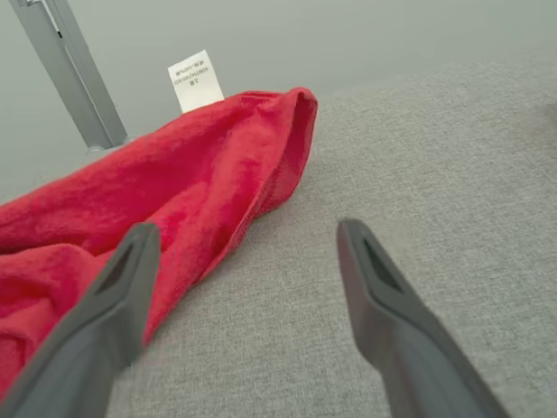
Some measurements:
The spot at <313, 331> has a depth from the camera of 19.6 centimeters.
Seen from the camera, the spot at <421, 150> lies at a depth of 28.8 centimeters.
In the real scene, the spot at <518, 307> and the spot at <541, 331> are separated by 1.2 centimeters, point to point.
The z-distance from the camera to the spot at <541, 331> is 18.1 centimeters.
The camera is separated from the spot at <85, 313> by 7.8 centimeters.
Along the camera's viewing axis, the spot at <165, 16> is 60.5 centimeters out.
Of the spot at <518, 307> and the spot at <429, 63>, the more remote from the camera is the spot at <429, 63>.
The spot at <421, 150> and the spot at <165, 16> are 46.5 centimeters apart.
